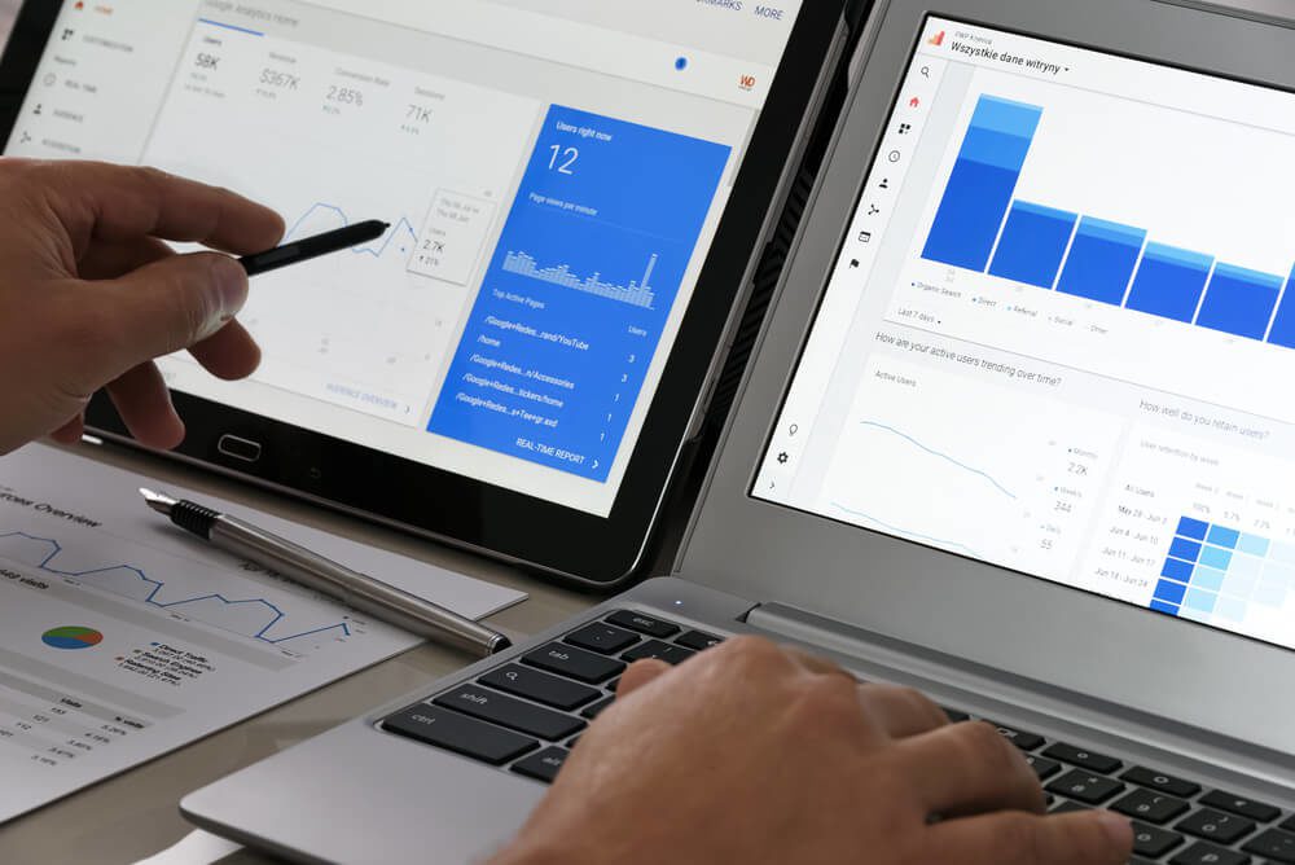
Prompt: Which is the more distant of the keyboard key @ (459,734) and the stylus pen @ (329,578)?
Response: The stylus pen

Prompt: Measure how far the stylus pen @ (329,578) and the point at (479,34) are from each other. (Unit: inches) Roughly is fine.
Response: 7 inches

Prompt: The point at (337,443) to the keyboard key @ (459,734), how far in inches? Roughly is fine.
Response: 7 inches

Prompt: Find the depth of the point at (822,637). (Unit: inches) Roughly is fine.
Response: 20 inches

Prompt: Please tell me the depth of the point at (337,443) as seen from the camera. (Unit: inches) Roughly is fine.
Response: 23 inches

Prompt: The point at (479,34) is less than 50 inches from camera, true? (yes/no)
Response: Yes

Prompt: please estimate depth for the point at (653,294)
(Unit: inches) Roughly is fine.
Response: 23 inches

